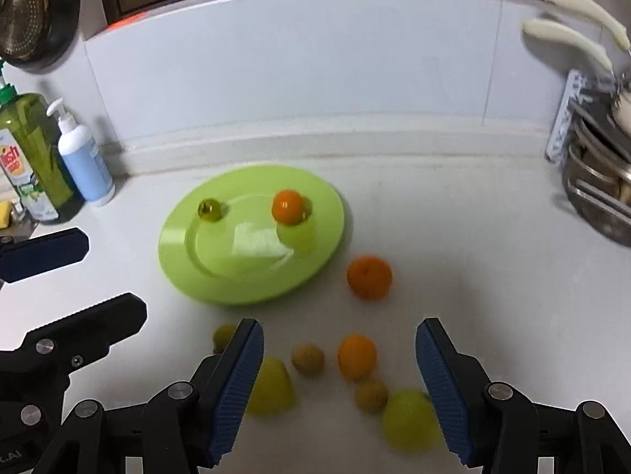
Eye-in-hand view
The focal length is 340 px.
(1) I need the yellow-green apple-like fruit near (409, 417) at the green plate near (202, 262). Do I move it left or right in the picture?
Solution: Left.
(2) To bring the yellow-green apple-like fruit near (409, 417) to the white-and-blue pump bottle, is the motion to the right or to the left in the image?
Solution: Left.
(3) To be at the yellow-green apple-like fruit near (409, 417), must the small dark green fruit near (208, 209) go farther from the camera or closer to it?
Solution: Closer.
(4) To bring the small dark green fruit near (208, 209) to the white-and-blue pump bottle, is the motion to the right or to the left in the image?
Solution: Left.
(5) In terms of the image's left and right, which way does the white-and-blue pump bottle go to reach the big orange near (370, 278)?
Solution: Right.
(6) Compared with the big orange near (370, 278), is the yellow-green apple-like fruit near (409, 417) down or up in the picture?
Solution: Down.
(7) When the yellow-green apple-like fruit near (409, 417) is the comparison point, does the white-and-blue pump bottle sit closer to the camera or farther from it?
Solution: Farther.
